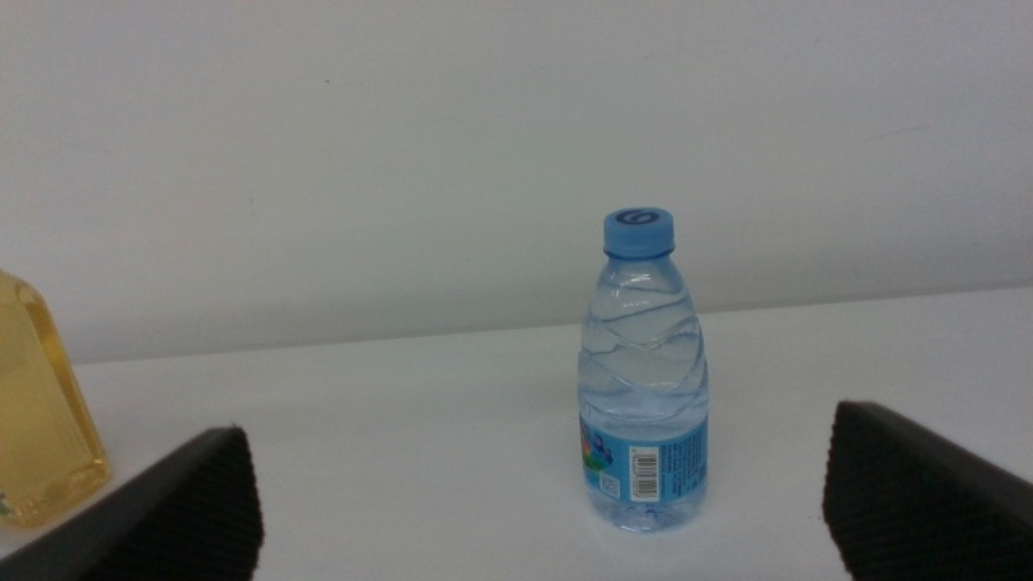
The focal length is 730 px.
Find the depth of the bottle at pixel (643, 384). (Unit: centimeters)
33.1 cm
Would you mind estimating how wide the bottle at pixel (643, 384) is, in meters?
0.059 m
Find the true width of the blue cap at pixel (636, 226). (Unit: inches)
1.2 in
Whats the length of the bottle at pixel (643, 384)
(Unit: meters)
0.162 m
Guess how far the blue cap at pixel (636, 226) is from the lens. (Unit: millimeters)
312 mm
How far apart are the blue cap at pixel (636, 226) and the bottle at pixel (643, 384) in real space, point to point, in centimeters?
7.3 cm
